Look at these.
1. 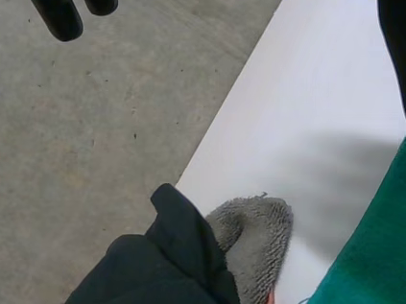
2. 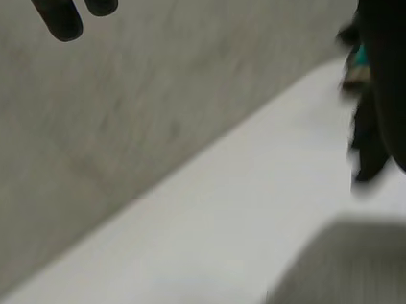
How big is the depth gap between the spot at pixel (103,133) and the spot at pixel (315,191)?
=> 225 millimetres
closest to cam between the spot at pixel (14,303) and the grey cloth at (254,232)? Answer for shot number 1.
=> the grey cloth at (254,232)
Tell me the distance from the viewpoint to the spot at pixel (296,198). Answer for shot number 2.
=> 445 millimetres
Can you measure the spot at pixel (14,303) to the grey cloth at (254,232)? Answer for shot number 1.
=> 482 millimetres
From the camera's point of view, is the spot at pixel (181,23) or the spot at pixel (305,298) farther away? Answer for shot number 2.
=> the spot at pixel (181,23)
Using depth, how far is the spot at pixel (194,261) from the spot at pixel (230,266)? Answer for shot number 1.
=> 31 millimetres
